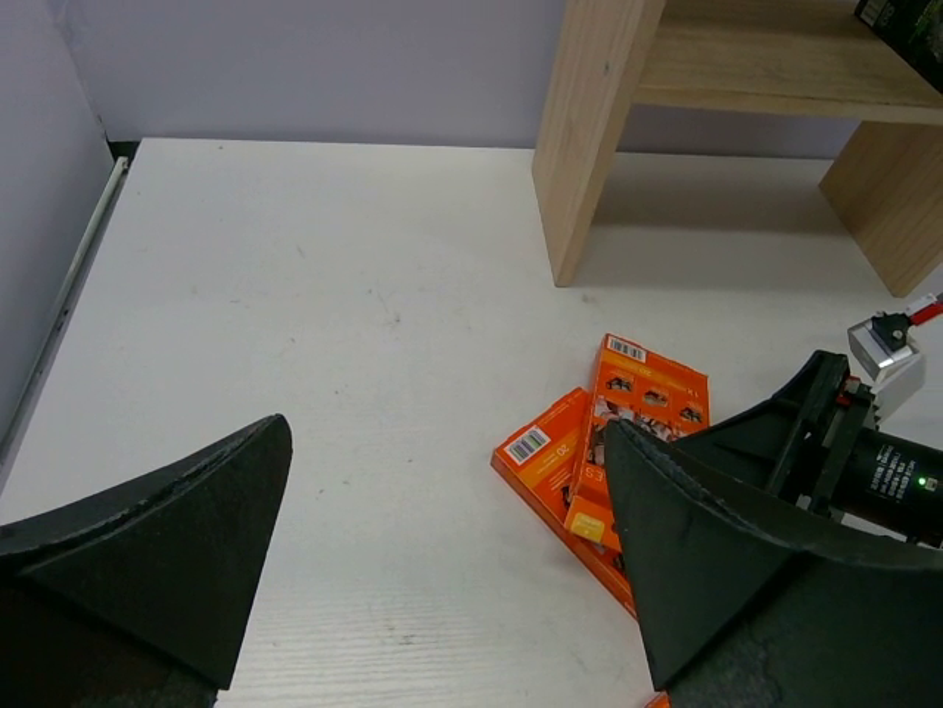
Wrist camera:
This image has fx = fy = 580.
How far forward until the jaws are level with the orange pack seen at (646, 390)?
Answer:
Approximately 0.197 m.
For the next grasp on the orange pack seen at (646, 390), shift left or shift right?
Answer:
Right.
